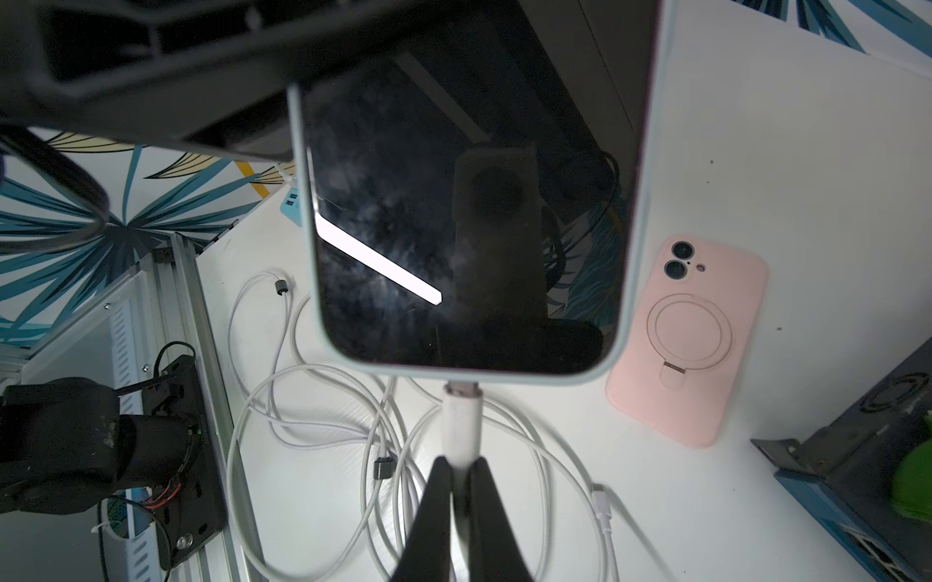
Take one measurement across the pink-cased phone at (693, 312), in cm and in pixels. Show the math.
Actual size ≈ 15.3 cm
Endpoints: (655, 428), (717, 244)
Apparent size = √((717 − 655)² + (428 − 244)²) = 194 px
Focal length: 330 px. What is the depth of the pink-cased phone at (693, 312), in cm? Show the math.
Distance from the camera = focal length × actual size ÷ apparent size = 330 × 15.3 ÷ 194 = 26.0 cm
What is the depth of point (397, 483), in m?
0.283
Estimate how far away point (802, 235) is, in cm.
26.6
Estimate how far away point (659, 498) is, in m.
0.236
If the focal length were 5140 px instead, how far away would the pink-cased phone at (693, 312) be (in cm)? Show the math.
Distance from the camera = focal length × actual size ÷ apparent size = 5140 × 15.3 ÷ 194 = 405.4 cm
